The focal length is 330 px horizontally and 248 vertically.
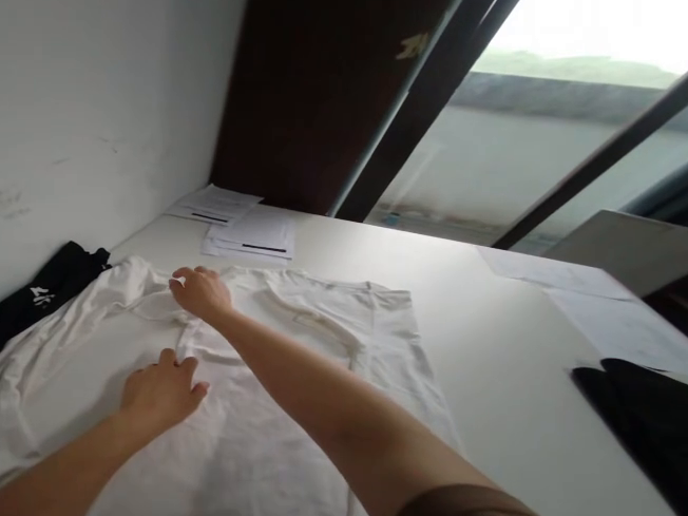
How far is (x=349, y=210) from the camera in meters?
2.22

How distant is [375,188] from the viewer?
215.4cm

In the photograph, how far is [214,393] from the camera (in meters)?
0.40

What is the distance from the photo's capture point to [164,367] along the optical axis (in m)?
0.34

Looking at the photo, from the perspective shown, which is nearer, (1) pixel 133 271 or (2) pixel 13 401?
(2) pixel 13 401

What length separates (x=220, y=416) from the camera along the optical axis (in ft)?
1.21

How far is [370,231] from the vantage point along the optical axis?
1.14 meters

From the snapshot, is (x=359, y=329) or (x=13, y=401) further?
(x=359, y=329)

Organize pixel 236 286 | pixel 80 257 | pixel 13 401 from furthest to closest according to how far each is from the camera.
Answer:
pixel 236 286 → pixel 80 257 → pixel 13 401

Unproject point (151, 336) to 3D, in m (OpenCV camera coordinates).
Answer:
(-0.275, 0.155, 0.443)

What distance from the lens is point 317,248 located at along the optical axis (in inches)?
36.74

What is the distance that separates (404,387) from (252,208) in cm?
74.9

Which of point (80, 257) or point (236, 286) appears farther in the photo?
point (236, 286)

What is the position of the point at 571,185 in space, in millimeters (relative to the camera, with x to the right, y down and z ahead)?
(920, -398, 2251)

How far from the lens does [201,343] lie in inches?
18.40

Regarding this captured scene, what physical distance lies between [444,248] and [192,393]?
0.96 metres

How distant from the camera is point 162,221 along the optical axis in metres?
0.80

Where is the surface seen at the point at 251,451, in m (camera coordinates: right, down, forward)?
(-0.087, 0.293, 0.343)

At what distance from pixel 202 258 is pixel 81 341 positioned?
381 millimetres

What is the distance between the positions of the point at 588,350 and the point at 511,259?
0.45 m

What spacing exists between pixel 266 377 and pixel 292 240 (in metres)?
0.63

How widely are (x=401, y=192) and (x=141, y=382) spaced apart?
311.1 centimetres

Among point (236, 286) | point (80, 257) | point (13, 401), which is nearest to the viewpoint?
point (13, 401)
